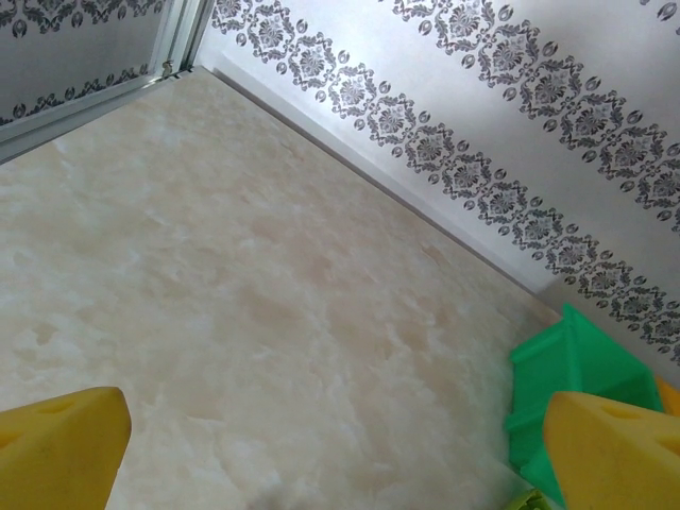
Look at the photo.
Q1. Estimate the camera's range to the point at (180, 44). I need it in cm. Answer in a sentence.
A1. The point at (180, 44) sits 51.6 centimeters from the camera.

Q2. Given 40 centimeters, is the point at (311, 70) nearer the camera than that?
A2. no

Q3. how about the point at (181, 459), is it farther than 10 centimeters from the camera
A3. yes

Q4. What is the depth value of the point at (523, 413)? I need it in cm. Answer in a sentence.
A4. The estimated depth of the point at (523, 413) from the camera is 37.5 centimeters.

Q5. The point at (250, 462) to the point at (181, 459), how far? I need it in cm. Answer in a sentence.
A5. The distance separating the point at (250, 462) and the point at (181, 459) is roughly 4.2 centimeters.

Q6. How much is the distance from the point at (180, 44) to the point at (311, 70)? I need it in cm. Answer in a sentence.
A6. A straight line from the point at (180, 44) to the point at (311, 70) would be 16.8 centimeters long.

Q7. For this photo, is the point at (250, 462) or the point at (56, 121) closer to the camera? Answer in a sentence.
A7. Depth-wise, of the point at (250, 462) and the point at (56, 121), the nearer is the point at (250, 462).

